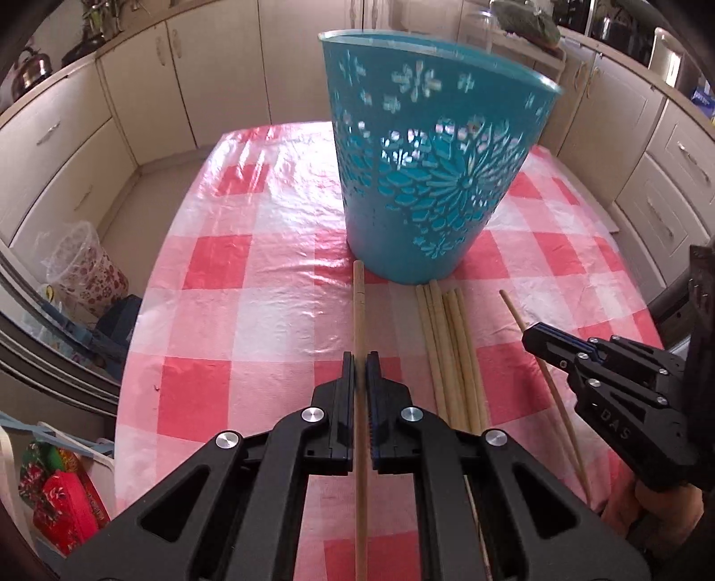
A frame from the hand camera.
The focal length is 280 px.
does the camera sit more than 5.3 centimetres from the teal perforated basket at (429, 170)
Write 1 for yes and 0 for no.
1
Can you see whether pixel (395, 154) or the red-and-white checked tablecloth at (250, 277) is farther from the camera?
the red-and-white checked tablecloth at (250, 277)
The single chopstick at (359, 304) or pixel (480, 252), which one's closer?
the single chopstick at (359, 304)
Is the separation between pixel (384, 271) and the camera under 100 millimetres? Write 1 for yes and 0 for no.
0
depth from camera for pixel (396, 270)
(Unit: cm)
19.3 centimetres
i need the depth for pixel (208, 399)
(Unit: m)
0.150 metres
